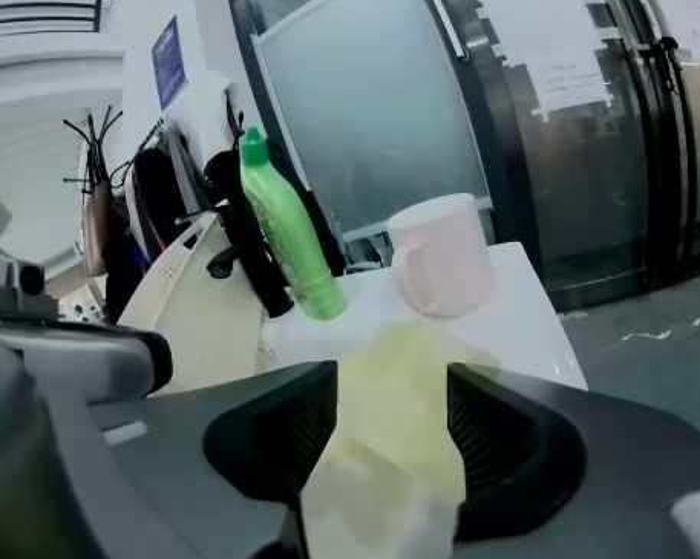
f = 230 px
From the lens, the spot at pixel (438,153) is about 86 centimetres away.
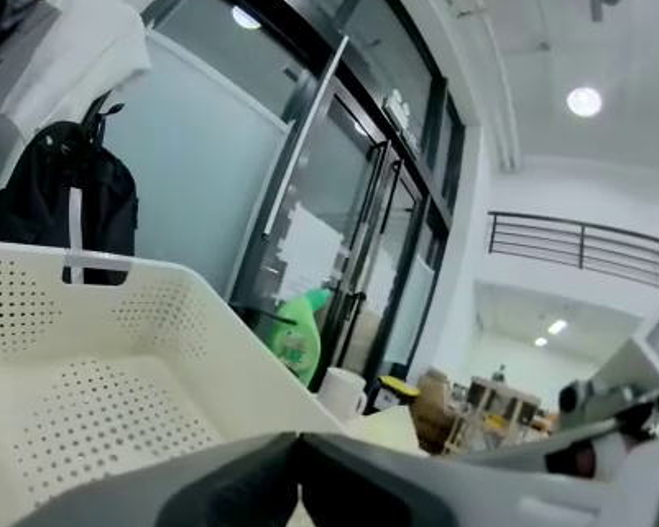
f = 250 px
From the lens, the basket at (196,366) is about 27 centimetres away.
